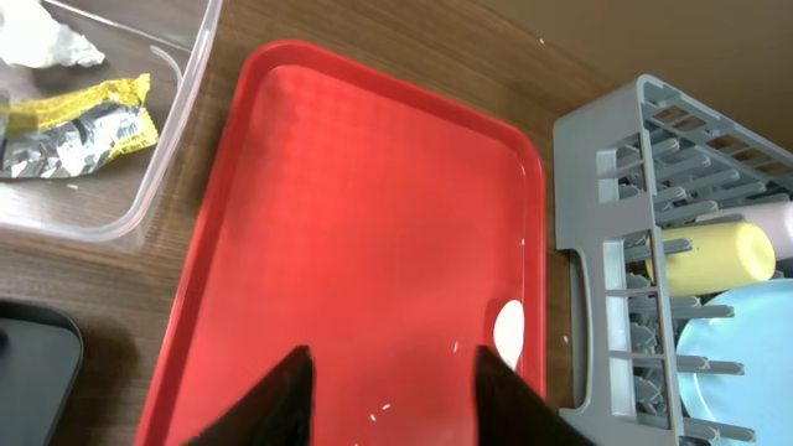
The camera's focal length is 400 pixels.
Is it a move to the right to line the TCP up with the yellow cup at (x=731, y=260)?
A. Yes
B. No
=> A
how far is the yellow cup at (x=731, y=260) in front of gripper along the direction its pointing
A. 9.4 inches
B. 1.8 inches
C. 3.1 inches
D. 5.4 inches
=> A
